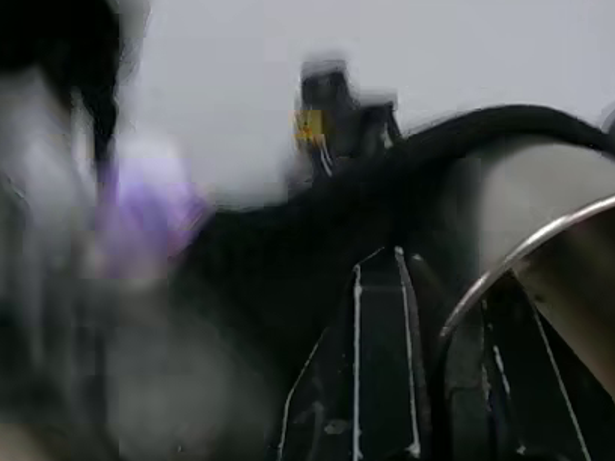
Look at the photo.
point (469, 413) z distance from camera:
6.2 cm
3D distance between point (469, 413) and point (365, 241):
4.1 cm
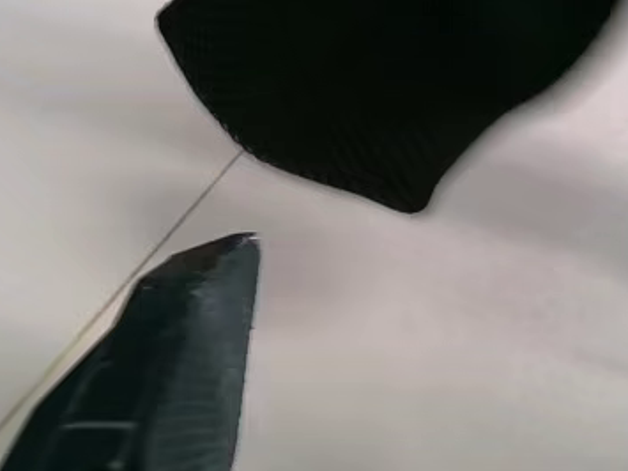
point (135, 317) z distance from camera:
7.5 cm
3D distance between point (167, 321) and point (402, 264):
20.0 cm
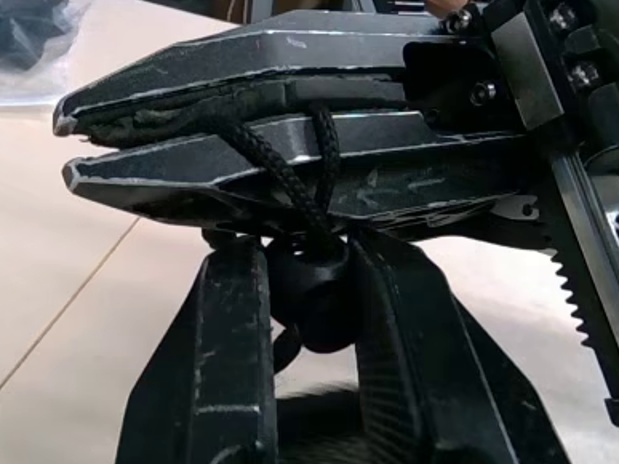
the toggle near (314, 298) z distance from camera:
8.9 cm
3D distance between point (107, 293) and the toggle near (314, 298):
25.7 cm
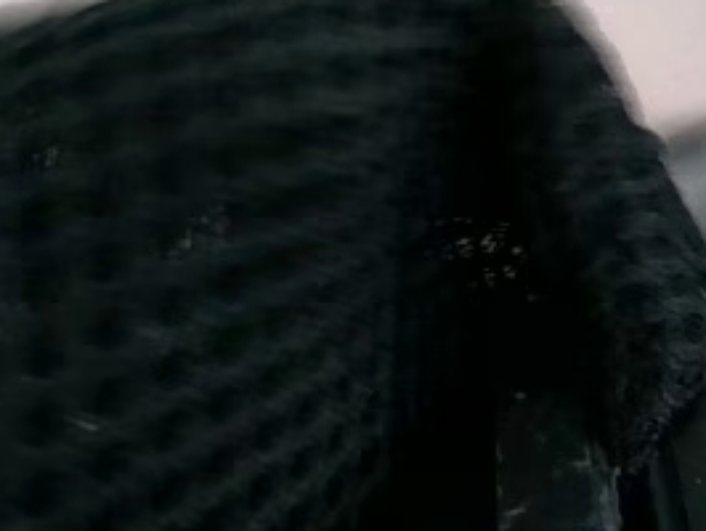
the black drawstring pouch near (94, 423) z distance from camera:
6.4 cm
3D distance between the black drawstring pouch near (94, 423) and point (134, 380):
0.3 cm
